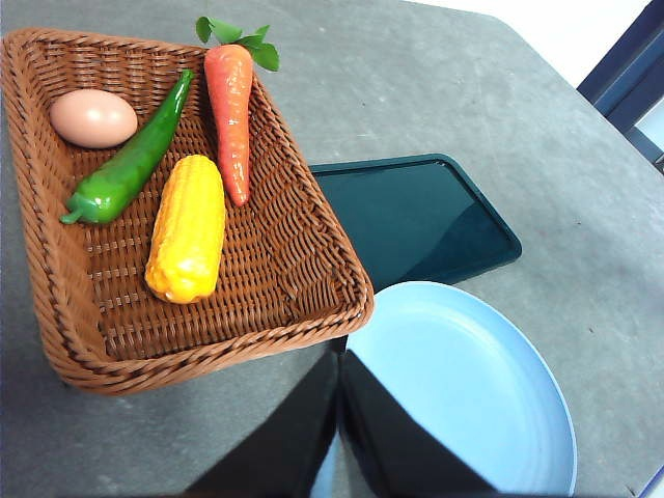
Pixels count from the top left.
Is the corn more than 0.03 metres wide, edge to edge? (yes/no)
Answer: Yes
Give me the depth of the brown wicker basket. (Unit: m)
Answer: 0.267 metres
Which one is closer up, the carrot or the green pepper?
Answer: The green pepper
